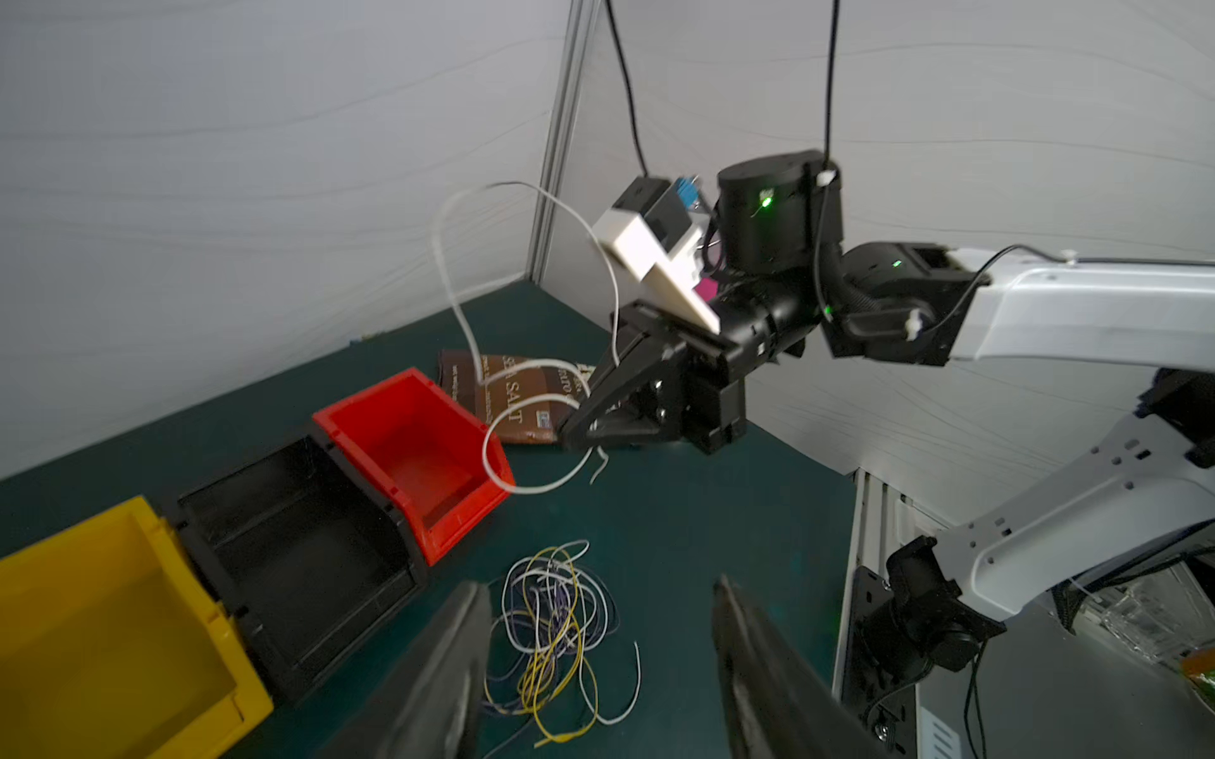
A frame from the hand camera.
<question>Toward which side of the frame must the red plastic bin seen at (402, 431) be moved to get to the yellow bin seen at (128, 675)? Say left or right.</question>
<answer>left</answer>
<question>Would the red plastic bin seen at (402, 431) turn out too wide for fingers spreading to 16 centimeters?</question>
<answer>no</answer>
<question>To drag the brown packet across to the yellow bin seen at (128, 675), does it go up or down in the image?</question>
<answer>down</answer>
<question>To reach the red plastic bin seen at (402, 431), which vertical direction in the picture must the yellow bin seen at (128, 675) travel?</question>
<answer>up</answer>
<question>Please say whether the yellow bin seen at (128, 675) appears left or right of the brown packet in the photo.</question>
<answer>left</answer>
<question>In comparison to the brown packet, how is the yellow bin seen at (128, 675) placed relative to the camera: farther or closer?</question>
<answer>closer</answer>
